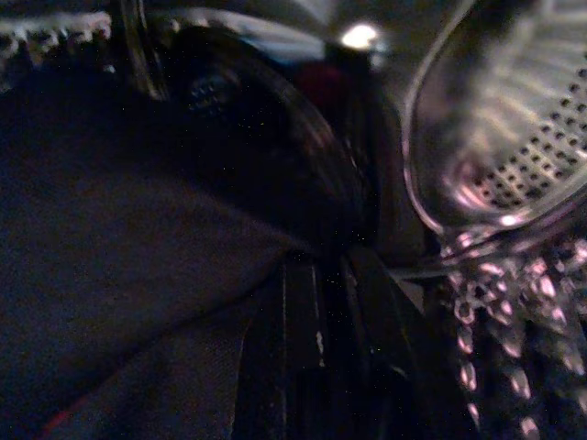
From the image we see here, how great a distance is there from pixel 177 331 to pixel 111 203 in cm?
5.9

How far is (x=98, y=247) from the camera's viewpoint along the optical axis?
14.6cm

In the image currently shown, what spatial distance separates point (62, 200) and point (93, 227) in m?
0.02

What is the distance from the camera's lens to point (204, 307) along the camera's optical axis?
5.62 inches

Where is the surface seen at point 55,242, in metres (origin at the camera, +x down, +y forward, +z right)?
(0.010, 0.144, -0.096)

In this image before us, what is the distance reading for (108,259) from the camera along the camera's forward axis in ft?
0.48

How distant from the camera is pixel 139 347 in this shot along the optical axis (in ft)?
0.45

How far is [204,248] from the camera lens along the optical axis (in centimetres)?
14.3

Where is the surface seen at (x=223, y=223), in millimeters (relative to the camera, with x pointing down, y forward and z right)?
(2, 140, -26)

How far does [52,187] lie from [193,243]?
0.208 feet

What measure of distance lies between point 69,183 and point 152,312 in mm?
64

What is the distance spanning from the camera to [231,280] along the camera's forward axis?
0.464 feet

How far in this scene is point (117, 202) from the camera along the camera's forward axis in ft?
0.48

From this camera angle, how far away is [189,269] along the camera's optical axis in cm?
14.4
